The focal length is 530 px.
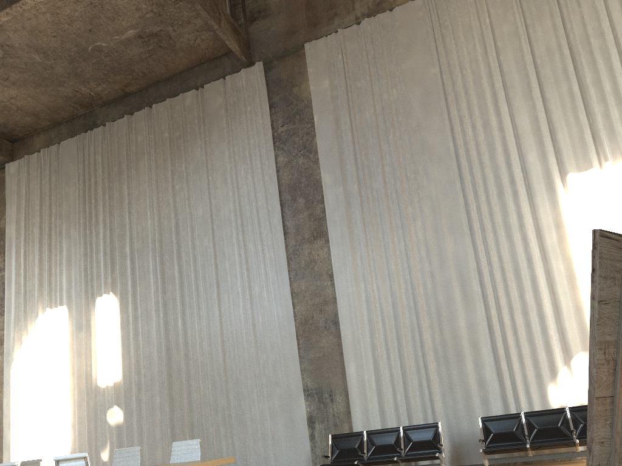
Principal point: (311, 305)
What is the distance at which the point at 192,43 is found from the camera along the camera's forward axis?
11.6 metres

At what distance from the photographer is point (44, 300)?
12.8 meters

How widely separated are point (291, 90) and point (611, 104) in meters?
5.99

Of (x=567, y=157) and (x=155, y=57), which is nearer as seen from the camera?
(x=567, y=157)

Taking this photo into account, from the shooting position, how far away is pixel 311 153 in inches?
424

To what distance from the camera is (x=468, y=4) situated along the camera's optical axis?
9777 millimetres

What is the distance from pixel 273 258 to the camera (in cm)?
1053

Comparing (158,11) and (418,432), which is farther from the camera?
(158,11)

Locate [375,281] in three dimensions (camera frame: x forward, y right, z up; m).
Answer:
(9.67, 1.17, 0.43)

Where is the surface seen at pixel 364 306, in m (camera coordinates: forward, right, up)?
(9.72, 0.97, -0.03)

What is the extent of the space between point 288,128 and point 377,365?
17.4ft

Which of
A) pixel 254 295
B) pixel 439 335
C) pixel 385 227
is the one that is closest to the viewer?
pixel 439 335

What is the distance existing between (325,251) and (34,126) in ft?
29.3

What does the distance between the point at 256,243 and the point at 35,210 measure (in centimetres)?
649

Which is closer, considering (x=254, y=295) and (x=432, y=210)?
(x=432, y=210)

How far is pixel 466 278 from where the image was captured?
29.6 feet

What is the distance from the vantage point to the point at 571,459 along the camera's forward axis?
8164 millimetres

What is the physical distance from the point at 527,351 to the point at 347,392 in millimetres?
3138

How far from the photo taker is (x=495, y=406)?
28.1 feet

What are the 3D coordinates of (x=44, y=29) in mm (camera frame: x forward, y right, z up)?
(10700, -5351, 5532)

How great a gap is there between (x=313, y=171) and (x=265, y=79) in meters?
2.42

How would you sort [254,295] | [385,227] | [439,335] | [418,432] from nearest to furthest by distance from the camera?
[418,432] → [439,335] → [385,227] → [254,295]

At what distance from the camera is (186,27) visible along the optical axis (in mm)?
11115
